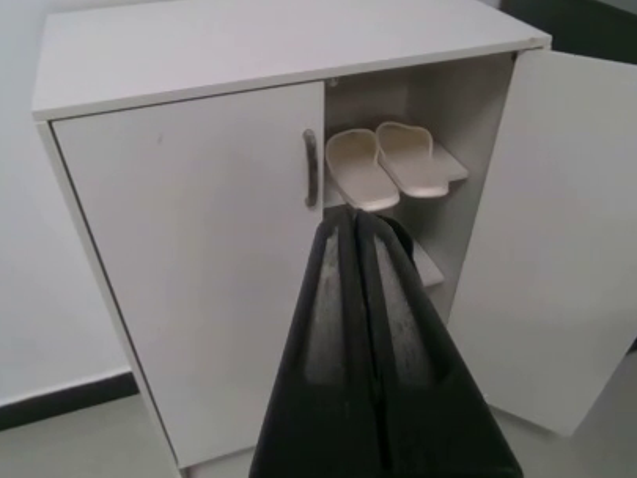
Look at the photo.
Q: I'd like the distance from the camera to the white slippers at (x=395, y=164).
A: roughly 727 millimetres
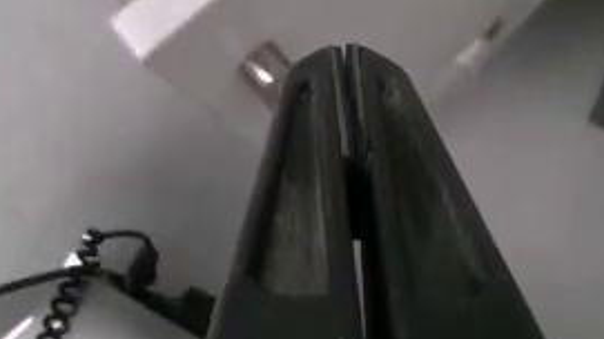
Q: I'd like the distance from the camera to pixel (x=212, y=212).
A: roughly 990 millimetres
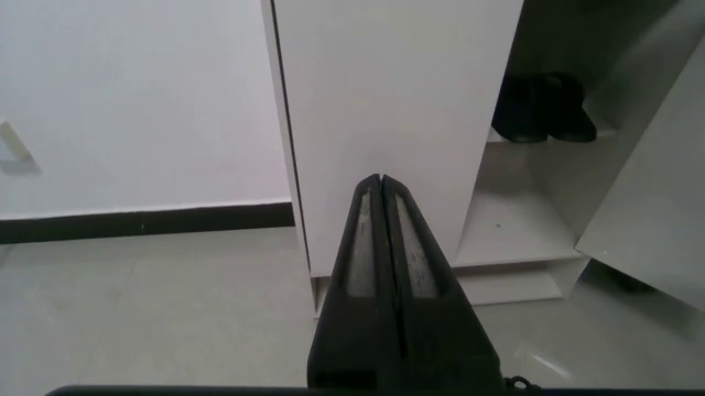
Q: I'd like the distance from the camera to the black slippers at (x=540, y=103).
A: roughly 592 millimetres
